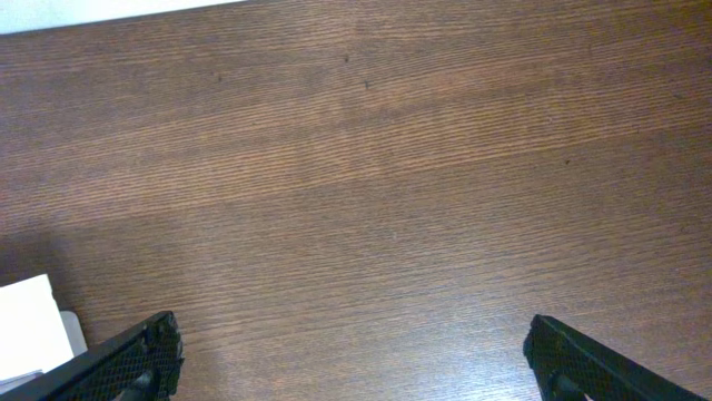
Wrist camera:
From where the picture was taken, the point at column 287, row 71 is about 10.7 inches away.
The distance of the point at column 614, row 127 from the point at column 511, row 374 is about 8.0 inches.
Measured from the camera, the point at column 511, row 374 is 10.3 inches away.
The depth at the point at column 614, row 127 is 10.8 inches.
The distance of the point at column 179, row 279 from the point at column 273, row 183 is about 3.8 inches.
Seen from the camera, the point at column 273, row 183 lies at a depth of 10.5 inches.
